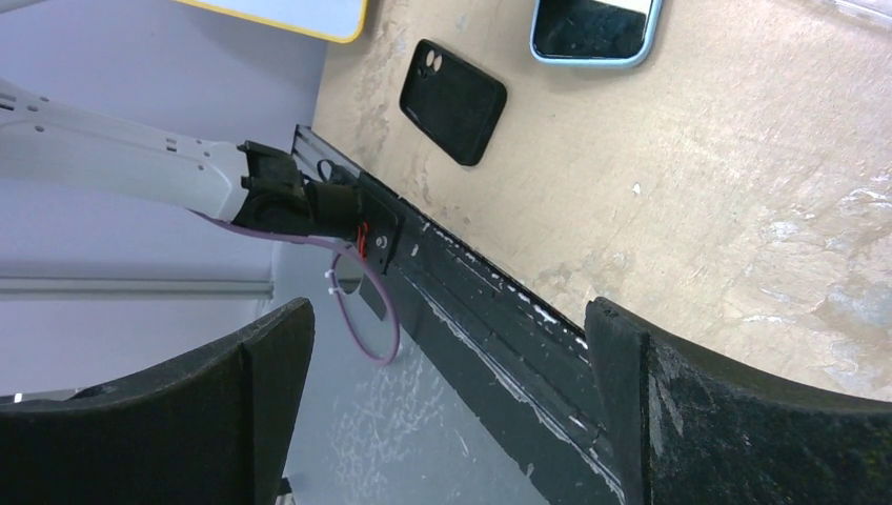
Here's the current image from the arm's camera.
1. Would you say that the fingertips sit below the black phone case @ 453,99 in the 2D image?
yes
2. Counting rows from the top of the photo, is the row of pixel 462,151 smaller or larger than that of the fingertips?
smaller
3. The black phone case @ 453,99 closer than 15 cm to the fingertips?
no
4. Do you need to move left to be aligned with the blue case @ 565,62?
no
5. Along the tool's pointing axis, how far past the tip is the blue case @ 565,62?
214 mm
